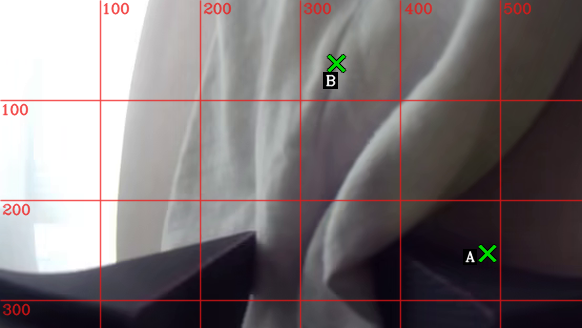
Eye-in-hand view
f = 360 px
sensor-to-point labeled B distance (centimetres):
10
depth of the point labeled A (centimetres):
8
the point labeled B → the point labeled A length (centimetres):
7
